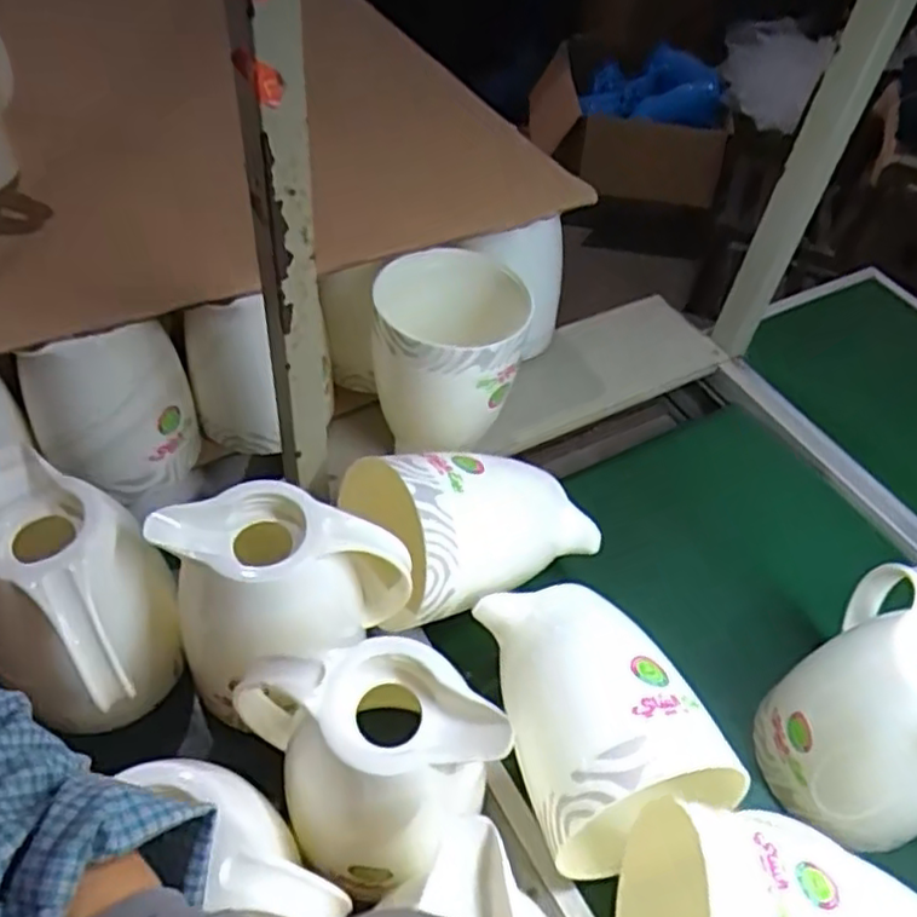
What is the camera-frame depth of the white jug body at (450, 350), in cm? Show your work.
Edges: (450, 247), (450, 450)
Actual size parallel to the image plane ≈ 19.8 cm
Apparent size = 450 - 247 = 203 px
Focal length ≈ 790 px
Distance from the camera = focal length × actual size / apparent size = 790 × 19.8 / 203 = 77.1 cm
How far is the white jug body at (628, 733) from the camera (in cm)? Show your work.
Edges: (505, 591), (617, 874)
Actual size parallel to the image plane ≈ 23.3 cm
Apparent size = √((617 - 505)² + (874 - 591)²) = 304 px
Distance from the camera = focal length × actual size / apparent size = 790 × 23.3 / 304 = 60.5 cm
